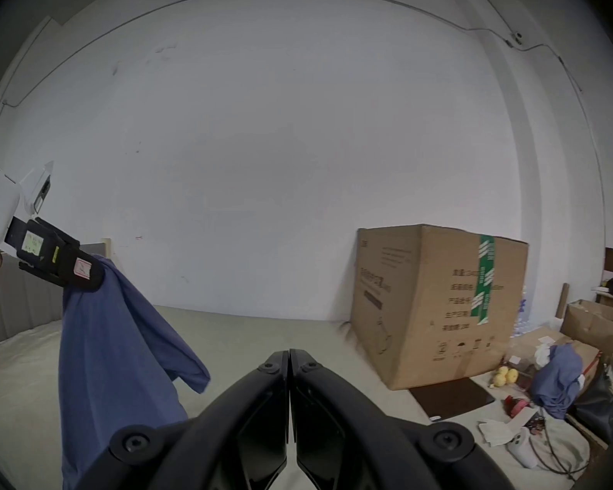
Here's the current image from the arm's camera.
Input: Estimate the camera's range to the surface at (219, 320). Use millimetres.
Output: around 984 mm
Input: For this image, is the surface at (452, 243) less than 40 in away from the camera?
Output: yes
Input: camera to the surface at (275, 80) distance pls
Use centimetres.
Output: around 106.0 cm
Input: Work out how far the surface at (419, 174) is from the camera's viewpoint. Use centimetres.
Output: around 112.5 cm
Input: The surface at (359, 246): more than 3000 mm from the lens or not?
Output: no
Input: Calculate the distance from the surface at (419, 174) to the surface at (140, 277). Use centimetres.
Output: around 176.2 cm
